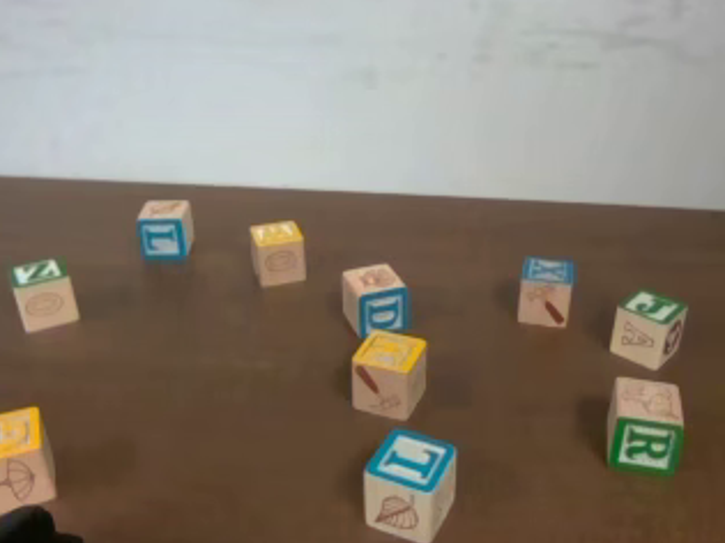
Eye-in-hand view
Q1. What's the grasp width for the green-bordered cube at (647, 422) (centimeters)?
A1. Something like 3.3 centimeters.

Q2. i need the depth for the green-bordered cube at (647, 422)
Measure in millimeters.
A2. Roughly 344 millimeters.

